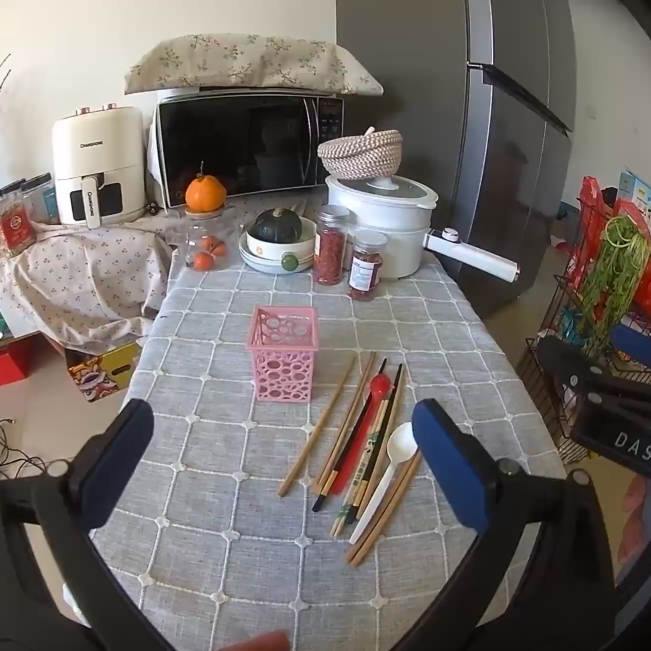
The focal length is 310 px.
Question: Where along the depth axis is the white spoon at (401, 446), counting from the camera (inches)? Roughly is fine.
Answer: 12 in

Question: How wide should I open the fingers to get around the squash at (276, 225) (inches)? Roughly is fine.
Answer: 4 in

Question: Do you know how wide the pink perforated holder at (279, 374) is (inches)? Roughly is fine.
Answer: 3 in

Question: ok so the white pot at (396, 207) and the pink perforated holder at (279, 374), which one is further away from the camera in this shot
Answer: The white pot

Question: What is the longest dimension of the pink perforated holder at (279, 374) (inches)? Roughly is fine.
Answer: 5 in

